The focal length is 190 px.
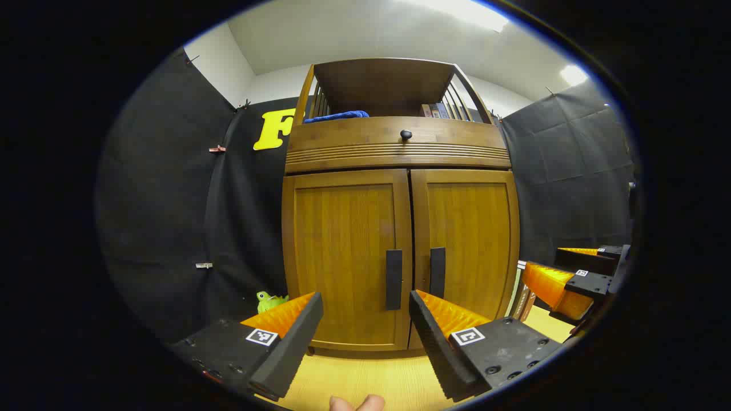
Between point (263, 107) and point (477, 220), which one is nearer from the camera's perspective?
point (477, 220)

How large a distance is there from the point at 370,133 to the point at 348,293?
420mm

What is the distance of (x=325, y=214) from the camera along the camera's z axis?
1.256 ft

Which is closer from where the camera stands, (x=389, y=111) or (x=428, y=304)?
(x=428, y=304)

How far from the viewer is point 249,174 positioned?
2.747 feet

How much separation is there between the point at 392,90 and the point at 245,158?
875mm

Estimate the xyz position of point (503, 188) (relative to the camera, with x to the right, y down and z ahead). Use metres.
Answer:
(0.342, -0.055, 0.355)

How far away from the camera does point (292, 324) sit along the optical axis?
0.085 m

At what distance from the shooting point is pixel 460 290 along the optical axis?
339 mm

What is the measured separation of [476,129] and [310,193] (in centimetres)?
46.2

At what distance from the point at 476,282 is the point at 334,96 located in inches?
38.95

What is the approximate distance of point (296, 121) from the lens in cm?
44.7

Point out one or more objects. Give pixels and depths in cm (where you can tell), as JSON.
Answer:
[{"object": "cabinet", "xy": [399, 228], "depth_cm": 37.1}, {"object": "table", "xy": [365, 383]}]

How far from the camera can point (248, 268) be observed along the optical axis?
798 mm

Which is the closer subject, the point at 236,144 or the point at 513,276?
the point at 513,276

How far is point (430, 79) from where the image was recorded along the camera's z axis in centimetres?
56.4

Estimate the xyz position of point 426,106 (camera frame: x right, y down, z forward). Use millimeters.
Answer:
(264, -496, 640)

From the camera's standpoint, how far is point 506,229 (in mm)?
345
